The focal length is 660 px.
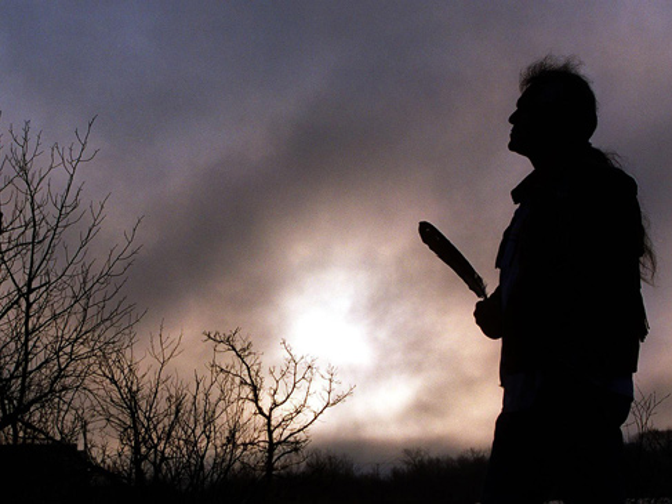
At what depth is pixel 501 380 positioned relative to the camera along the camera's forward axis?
1.97 meters

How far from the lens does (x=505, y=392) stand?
1931mm

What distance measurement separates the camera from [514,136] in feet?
7.06

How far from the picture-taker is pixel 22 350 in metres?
6.68

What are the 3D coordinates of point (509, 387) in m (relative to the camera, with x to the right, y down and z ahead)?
(0.50, 0.39, 1.91)

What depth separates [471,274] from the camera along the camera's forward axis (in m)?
2.45

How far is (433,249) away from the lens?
2.46 m

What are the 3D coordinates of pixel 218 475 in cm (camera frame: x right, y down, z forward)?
(-153, 292, 850)

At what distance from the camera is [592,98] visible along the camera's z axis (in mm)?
2139

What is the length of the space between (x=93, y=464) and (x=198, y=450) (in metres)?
1.39

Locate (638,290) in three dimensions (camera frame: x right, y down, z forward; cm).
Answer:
(84, 11, 186)

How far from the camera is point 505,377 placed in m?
1.95

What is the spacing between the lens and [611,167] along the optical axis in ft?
6.40
